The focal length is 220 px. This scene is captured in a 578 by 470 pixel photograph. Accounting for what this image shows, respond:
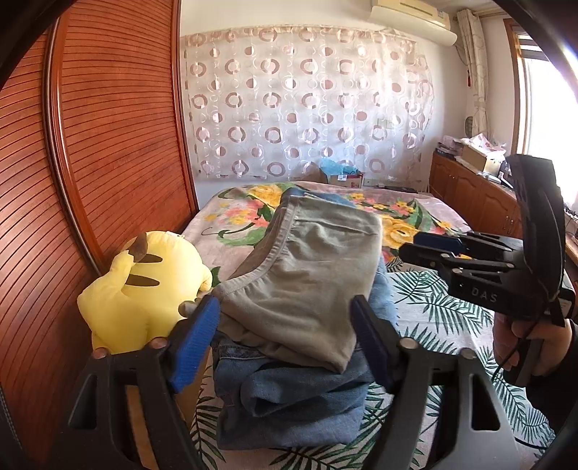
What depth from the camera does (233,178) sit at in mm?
1973

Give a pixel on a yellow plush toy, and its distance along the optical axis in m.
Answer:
(144, 285), 0.401 m

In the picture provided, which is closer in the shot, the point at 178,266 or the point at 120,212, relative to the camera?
the point at 178,266

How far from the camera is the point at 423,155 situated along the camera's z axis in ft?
5.541

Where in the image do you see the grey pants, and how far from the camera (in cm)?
[307,278], 19.4 cm

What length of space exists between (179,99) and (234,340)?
1107 millimetres

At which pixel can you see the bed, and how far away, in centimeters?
[433,318], 25.4 centimeters

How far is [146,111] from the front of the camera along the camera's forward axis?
23.98 inches

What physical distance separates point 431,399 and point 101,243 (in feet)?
2.511

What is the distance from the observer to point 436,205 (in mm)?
1159

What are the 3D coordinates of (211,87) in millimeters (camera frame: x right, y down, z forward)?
(-607, -1332, 1497)

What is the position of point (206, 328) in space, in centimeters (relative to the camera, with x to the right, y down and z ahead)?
(-3.5, 3.8, 9.2)

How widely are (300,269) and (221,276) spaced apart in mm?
454

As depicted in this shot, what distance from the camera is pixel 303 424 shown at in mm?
134

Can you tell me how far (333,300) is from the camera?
0.177 metres

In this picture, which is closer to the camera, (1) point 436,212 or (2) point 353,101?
(1) point 436,212

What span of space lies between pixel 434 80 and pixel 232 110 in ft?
6.197

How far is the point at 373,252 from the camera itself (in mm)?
229

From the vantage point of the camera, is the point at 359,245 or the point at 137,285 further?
the point at 137,285

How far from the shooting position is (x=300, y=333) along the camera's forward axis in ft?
0.498

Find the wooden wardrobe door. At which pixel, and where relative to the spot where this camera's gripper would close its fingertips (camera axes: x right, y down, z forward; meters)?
[116, 144], offset (-0.516, -0.341, 0.366)
